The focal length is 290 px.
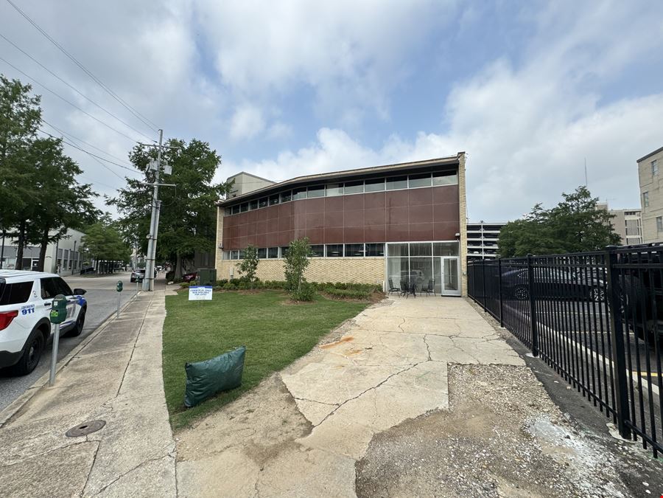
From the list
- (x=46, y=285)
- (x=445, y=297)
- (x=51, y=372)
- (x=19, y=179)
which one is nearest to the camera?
(x=51, y=372)

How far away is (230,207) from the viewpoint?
27.7 meters

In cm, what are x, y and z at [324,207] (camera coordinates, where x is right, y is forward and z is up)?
(-49, 2014, 289)

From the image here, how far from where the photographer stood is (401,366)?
4965 mm

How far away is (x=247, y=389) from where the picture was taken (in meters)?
4.03

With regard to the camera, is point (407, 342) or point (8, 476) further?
point (407, 342)

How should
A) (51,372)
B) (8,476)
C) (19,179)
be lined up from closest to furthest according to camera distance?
(8,476) → (51,372) → (19,179)

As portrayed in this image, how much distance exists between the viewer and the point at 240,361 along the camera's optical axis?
12.9ft

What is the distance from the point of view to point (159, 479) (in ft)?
7.76

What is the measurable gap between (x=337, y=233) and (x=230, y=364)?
16082 millimetres

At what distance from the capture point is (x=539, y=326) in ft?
17.3

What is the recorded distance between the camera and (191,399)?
351cm

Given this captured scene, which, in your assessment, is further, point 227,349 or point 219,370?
point 227,349

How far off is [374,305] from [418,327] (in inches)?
174

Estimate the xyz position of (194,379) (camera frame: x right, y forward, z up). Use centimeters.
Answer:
(-164, 345, -156)

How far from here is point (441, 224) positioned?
17.0 meters

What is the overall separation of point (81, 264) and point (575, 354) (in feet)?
274

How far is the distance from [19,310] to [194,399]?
12.0 feet

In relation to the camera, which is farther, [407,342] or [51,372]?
[407,342]

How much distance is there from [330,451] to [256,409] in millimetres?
1199

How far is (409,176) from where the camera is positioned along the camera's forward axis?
59.3ft

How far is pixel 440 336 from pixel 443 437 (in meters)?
4.37

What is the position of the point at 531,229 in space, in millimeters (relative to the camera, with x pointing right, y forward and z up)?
(26271, 37812, 2613)
